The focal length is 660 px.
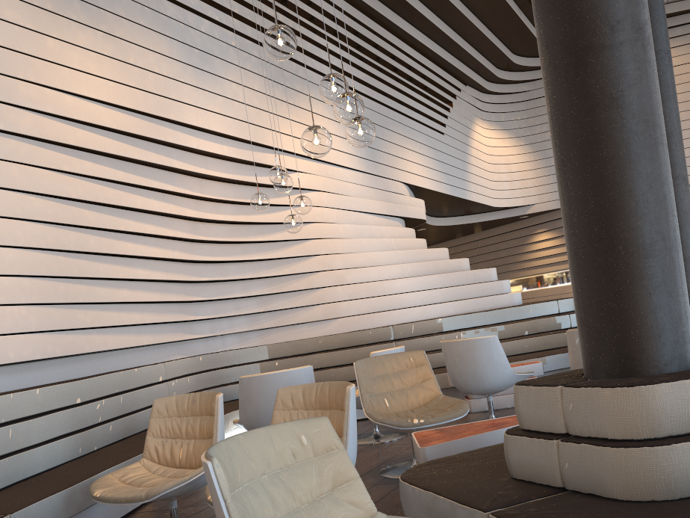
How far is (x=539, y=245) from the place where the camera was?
15158 millimetres

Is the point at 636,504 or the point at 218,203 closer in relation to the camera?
the point at 636,504

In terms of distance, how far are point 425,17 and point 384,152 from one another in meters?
2.62

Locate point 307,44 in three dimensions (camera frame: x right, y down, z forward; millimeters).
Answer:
(-435, -2427, 7841)

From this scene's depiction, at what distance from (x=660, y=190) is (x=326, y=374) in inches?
201

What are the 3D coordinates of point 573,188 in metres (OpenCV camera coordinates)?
(0.80, -0.24, 2.38)

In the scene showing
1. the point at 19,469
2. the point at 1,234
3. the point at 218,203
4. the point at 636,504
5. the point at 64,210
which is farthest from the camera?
the point at 218,203

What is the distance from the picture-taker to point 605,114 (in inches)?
90.5

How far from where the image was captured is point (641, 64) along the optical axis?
232 centimetres

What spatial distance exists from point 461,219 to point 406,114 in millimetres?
4514

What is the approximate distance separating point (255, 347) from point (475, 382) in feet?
8.95

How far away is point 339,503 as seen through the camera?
6.35ft

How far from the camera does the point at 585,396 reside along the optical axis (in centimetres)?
216

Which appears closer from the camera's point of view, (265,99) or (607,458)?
(607,458)

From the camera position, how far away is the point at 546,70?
8.12 ft

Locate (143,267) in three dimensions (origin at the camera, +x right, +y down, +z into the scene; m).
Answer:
(-1.67, 0.08, 5.45)

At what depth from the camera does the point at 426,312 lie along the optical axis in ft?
25.4

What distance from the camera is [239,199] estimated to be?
257 inches

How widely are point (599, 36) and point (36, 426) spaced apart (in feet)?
12.1

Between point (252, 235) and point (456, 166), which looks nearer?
point (252, 235)

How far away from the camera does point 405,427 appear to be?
155 inches

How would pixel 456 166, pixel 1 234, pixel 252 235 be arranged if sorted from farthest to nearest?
pixel 456 166
pixel 252 235
pixel 1 234

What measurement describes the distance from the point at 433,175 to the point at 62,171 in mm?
7103
